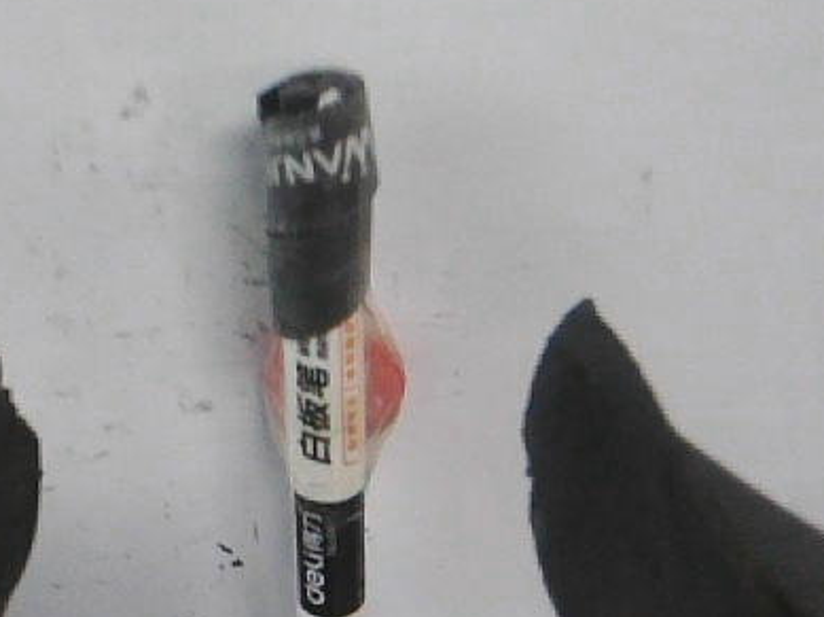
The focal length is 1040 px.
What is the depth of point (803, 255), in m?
0.215
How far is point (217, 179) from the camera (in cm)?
21.6
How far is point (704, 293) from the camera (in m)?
0.219
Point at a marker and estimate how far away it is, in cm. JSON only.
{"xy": [314, 113], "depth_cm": 18.2}
